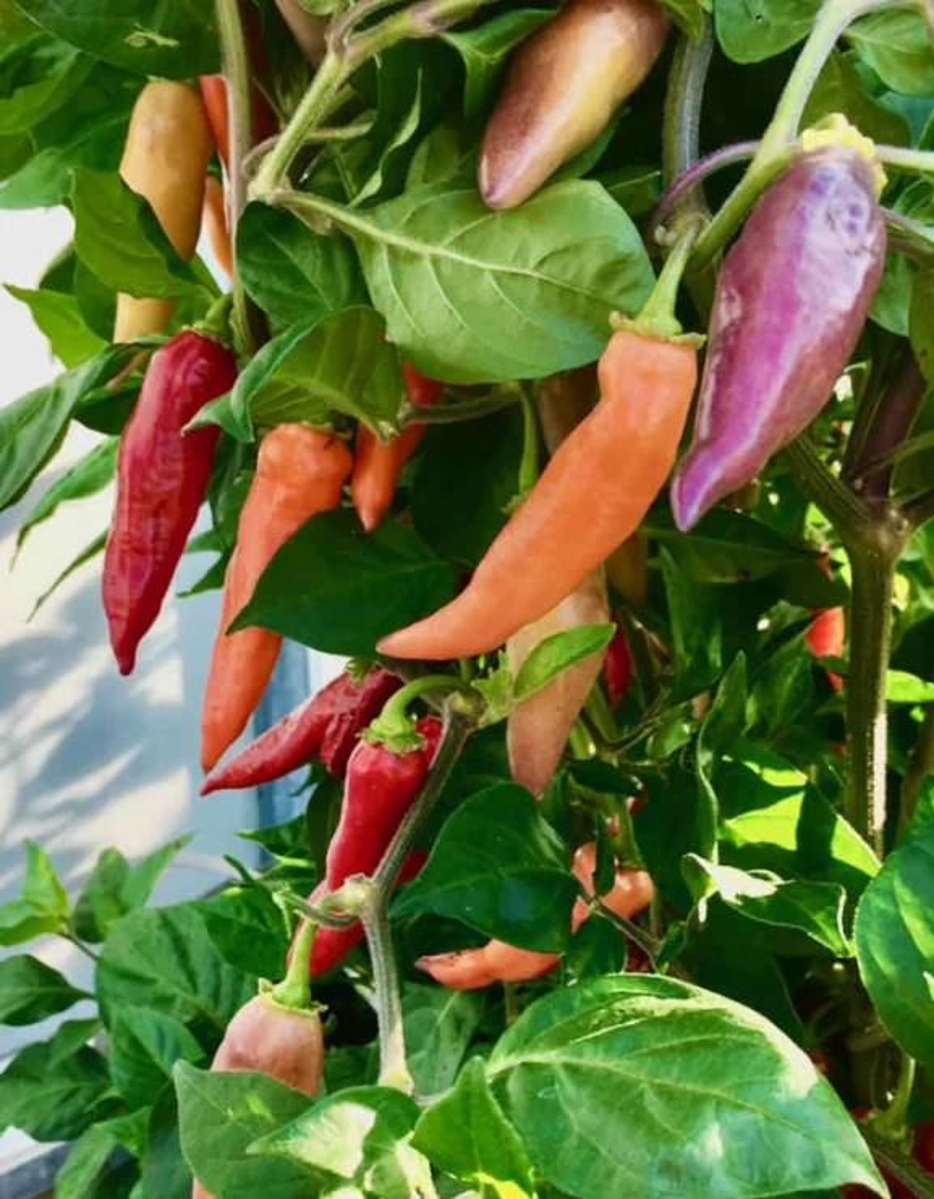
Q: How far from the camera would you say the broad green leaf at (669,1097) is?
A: The depth is 0.360 m.
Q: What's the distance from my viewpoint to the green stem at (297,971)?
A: I'd estimate 0.455 m.
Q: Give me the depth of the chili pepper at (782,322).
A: The camera is 0.338 m from the chili pepper at (782,322).
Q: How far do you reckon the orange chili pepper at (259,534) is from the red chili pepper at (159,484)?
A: 0.026 m or so.
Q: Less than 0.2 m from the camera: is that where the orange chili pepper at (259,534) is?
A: no
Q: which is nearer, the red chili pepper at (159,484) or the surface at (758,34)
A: It looks like the surface at (758,34) is nearer.
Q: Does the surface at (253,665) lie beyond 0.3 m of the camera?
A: yes
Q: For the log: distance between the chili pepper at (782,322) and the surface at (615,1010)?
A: approx 0.140 m
